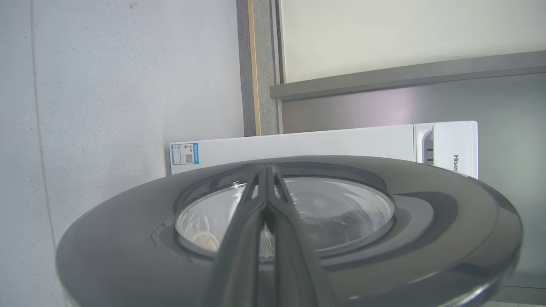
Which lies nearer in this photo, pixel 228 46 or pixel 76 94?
pixel 76 94

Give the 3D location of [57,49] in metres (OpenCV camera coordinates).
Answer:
(-0.465, -0.219, 0.430)

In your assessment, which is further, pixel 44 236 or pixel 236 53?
pixel 236 53

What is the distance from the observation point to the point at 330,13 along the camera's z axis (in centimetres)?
130.2

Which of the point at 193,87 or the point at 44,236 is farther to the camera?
the point at 193,87

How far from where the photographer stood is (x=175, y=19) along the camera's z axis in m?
0.784

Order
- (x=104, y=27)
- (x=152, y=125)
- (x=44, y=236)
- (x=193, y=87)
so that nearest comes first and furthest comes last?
(x=44, y=236)
(x=104, y=27)
(x=152, y=125)
(x=193, y=87)

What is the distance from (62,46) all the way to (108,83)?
12.0cm

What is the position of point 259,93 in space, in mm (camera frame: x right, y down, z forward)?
(-64, -334, 1245)

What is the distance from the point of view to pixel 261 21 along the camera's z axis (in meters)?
1.307

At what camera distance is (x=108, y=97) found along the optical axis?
0.534m

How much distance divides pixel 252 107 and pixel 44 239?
102.5 cm

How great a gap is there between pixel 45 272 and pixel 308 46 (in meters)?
1.519

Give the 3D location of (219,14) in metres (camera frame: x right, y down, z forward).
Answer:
(-0.270, -0.720, 1.093)

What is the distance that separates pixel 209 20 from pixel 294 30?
2.089ft

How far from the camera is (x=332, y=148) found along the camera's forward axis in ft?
1.667

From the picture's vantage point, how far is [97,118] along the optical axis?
508mm

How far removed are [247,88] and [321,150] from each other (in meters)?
0.877

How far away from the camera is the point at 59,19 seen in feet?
1.411

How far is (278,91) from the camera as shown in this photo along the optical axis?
1.277 m

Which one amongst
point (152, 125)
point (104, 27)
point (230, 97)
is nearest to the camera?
point (104, 27)

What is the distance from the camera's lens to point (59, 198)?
1.395 ft

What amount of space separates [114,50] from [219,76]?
0.549 m
